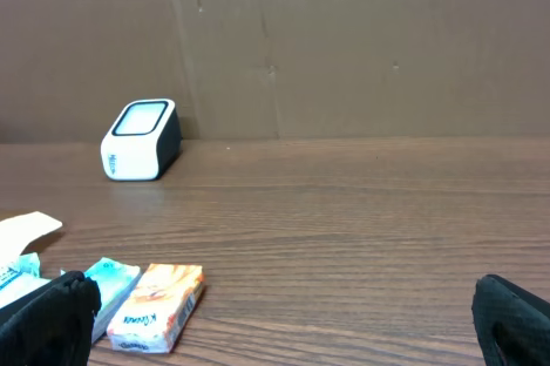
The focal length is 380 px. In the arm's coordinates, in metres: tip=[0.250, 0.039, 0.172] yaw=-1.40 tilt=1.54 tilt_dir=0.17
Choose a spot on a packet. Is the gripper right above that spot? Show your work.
Packet: pixel (148, 323)
Going straight down, the gripper lands: below the picture
Gap right in the picture: about -0.127 m
Gap up in the picture: about 0.131 m
Picture right, in the arm's axes = (cos(yaw), sin(yaw)) = (cos(-1.40), sin(-1.40)) = (0.170, -0.985)
Picture up, in the arm's axes = (-sin(yaw), cos(yaw)) = (0.985, 0.170)
Move = gap right * picture right + gap up * picture up = -0.127 * (0.170, -0.985) + 0.131 * (0.985, 0.170) = (0.107, 0.147) m
Goal = tip + move = (0.250, 0.039) + (0.107, 0.147) = (0.357, 0.186) m
Length of the move = sqrt(0.107^2 + 0.147^2) = 0.182 m
Lined up (within 0.02 m)? 0.182 >= 0.02, so no
